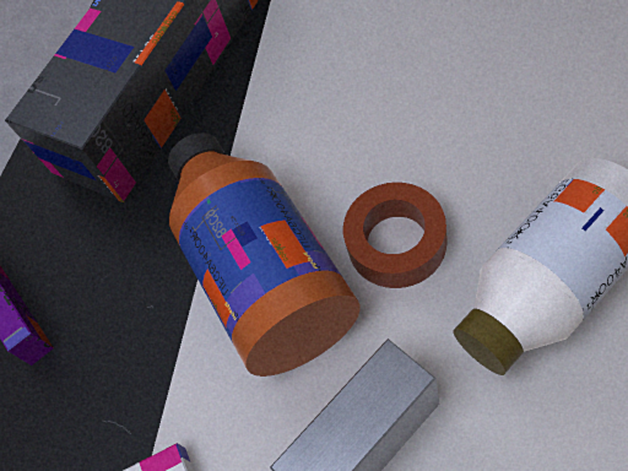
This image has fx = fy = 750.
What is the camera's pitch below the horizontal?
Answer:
61°
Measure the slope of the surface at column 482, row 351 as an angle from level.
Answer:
89°
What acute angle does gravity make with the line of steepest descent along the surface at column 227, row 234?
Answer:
78°
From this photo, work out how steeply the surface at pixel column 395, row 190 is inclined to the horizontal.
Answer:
0°
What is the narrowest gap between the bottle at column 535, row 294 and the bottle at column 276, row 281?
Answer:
45 mm
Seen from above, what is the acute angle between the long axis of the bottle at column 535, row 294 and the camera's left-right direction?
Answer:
45°
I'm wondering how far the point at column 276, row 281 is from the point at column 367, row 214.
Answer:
79 mm
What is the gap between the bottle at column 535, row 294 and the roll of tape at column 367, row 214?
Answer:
25 mm
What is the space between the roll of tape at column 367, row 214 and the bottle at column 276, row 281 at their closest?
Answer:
13 mm
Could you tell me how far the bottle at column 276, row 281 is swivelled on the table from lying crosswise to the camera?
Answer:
60°
